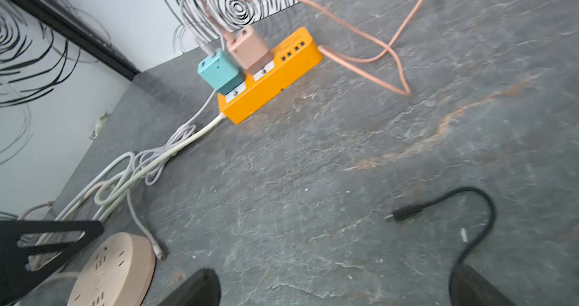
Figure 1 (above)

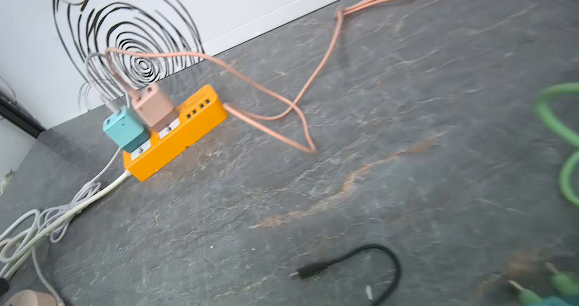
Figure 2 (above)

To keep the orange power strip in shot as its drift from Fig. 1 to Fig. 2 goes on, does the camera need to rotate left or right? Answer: left
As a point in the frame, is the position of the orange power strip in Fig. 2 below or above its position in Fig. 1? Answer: below
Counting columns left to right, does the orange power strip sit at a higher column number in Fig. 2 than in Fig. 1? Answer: no
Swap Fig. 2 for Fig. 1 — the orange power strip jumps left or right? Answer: right
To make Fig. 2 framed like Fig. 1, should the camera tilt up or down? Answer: down
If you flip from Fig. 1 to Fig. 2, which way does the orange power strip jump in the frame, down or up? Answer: down
